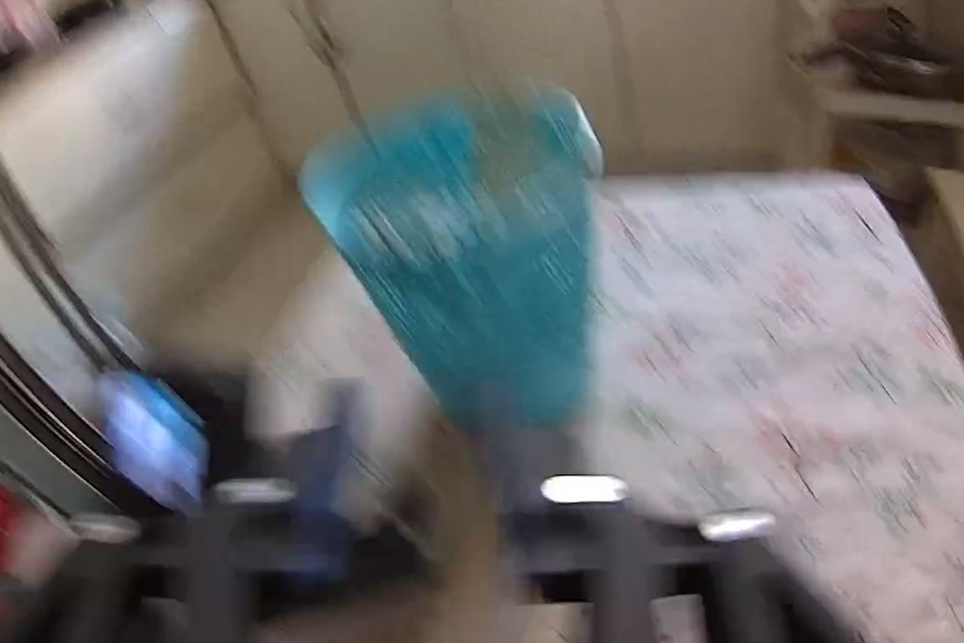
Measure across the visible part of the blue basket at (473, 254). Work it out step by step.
Physical span ≈ 19.6 cm
Edge pixels: (445, 100), (471, 428)
Span in the image = √((471 − 445)² + (428 − 100)²) = 329 px
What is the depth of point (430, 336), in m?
0.24
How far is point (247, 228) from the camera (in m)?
1.55
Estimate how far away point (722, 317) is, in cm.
29.7
